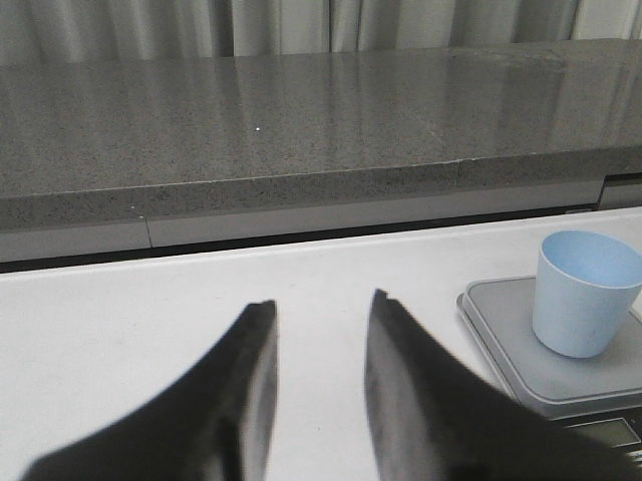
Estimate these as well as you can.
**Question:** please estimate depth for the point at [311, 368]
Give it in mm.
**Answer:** 445 millimeters

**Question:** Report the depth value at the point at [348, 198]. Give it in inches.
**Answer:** 23.6 inches

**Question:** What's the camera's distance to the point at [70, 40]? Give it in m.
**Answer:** 1.021 meters

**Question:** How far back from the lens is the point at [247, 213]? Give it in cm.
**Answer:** 59.3 centimeters

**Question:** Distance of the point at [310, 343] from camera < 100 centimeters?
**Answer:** Yes

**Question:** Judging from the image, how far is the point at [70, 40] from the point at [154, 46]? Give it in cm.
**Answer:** 16.4 centimeters

